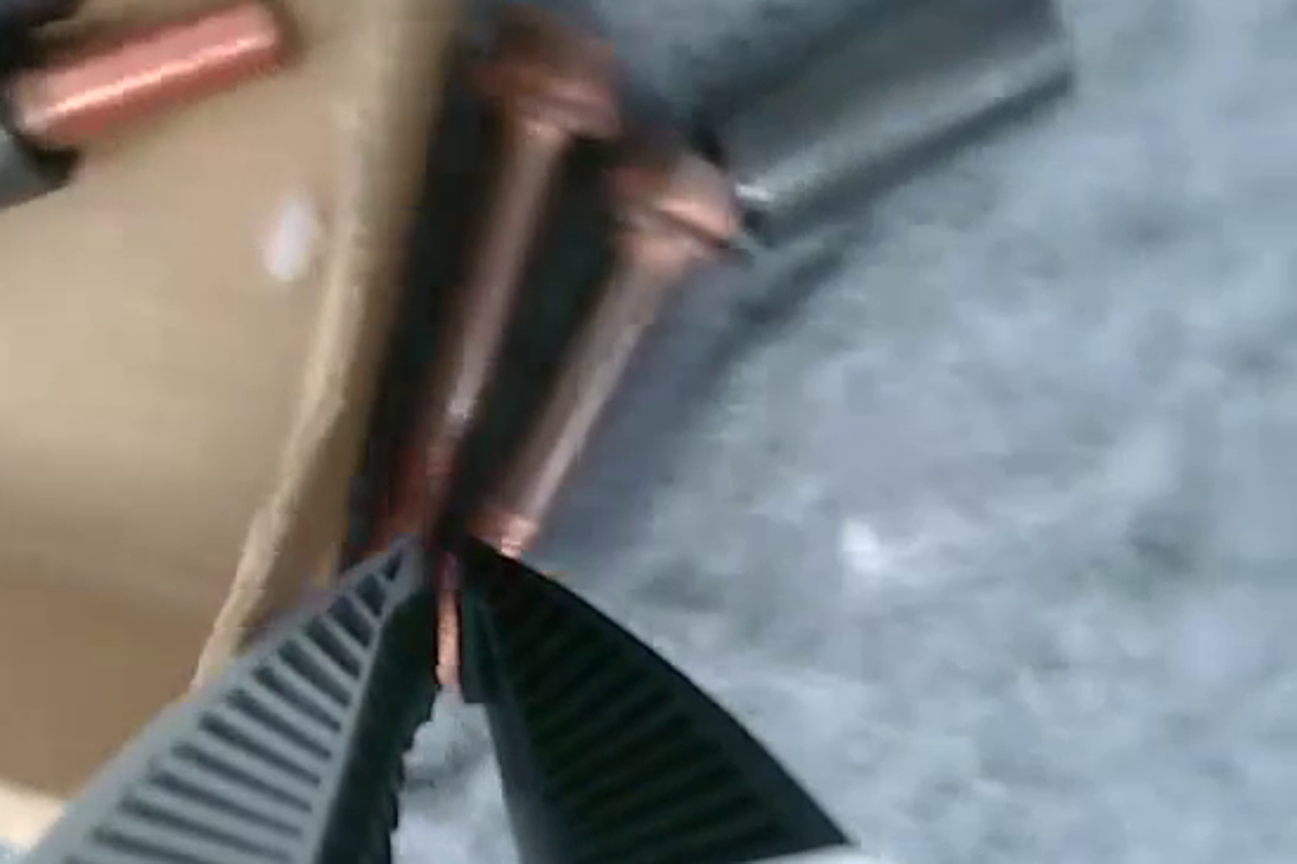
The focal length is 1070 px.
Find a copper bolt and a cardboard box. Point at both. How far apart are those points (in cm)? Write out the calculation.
Copper bolt: at (74, 100), depth ≈ 12.6 cm
Cardboard box: at (74, 415), depth ≈ 14.4 cm
Gap in the image plane ≈ 3.7 cm
Depth gap = 14.4 − 12.6 = 1.8 cm
Distance = √(gap in the image plane² + depth gap²) = √(3.7² + 1.8²) = 4.1 cm
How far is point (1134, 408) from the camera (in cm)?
12.7
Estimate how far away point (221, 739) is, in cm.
9.4
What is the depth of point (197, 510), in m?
0.144
